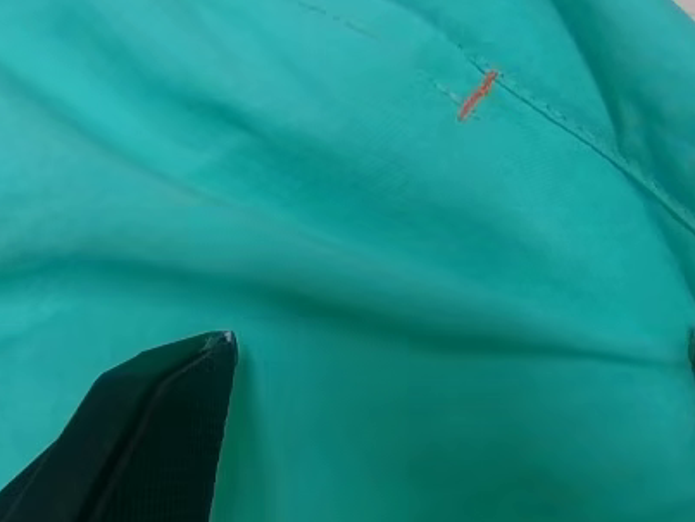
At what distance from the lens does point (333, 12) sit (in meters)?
0.113

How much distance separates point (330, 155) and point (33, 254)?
1.87 inches

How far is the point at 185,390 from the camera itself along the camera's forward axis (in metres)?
0.083

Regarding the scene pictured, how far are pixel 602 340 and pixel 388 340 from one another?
1.22 inches

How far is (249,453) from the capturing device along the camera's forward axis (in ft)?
0.326

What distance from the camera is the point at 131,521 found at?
0.225 feet

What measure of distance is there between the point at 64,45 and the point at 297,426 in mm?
75

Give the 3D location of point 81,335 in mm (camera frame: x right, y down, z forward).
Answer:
(-40, 11, 107)

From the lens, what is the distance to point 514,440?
9.4 centimetres

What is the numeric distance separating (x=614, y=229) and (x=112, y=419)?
0.235 ft

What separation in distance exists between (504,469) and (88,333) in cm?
6.5

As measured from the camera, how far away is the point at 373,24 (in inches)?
4.37

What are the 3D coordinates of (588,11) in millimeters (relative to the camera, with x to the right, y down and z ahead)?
(37, -38, 101)

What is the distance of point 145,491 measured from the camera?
7.1 centimetres

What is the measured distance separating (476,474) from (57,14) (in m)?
0.103

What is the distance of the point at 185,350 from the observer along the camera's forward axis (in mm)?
87

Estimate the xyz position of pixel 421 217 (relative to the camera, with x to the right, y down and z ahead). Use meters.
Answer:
(0.011, -0.006, 0.101)

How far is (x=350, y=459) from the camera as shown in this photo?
96 mm
